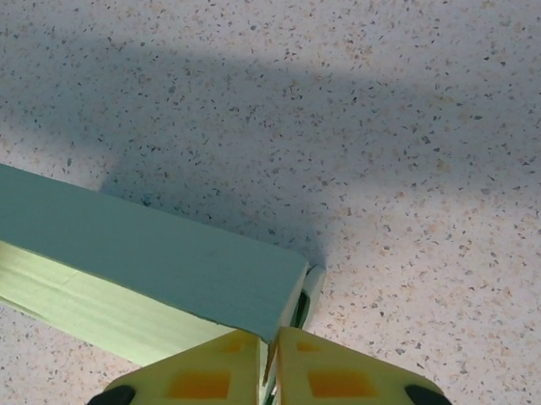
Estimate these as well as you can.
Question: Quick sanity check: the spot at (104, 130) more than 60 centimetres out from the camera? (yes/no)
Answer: No.

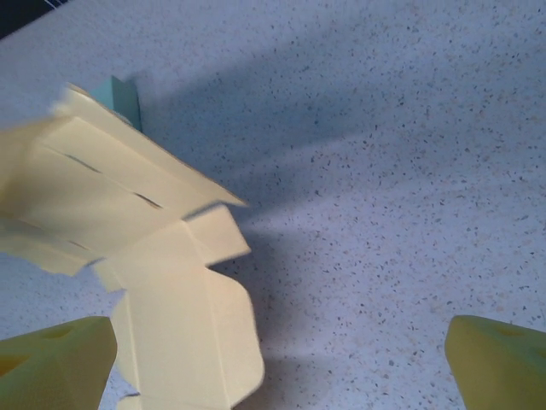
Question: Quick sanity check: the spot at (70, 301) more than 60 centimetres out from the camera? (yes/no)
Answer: No.

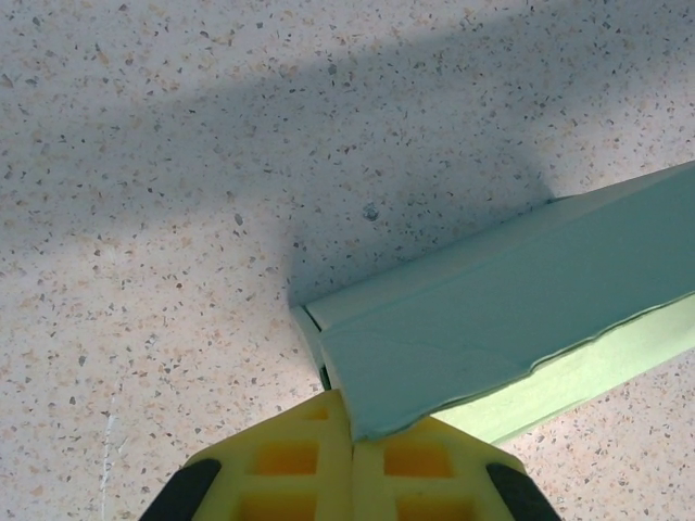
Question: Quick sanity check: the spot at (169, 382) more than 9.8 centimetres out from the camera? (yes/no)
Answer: Yes.

